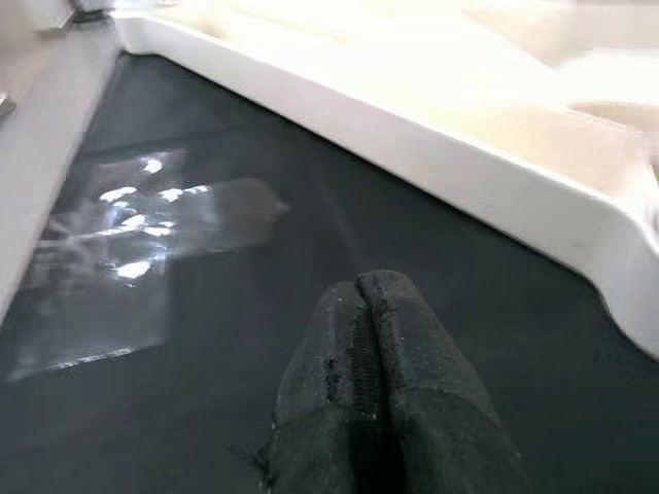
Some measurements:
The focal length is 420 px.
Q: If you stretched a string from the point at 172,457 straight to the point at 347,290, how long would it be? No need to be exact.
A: 10 centimetres
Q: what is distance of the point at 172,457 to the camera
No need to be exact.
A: 14 centimetres
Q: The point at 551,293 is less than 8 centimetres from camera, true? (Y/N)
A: N
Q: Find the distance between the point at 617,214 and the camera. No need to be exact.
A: 16 centimetres
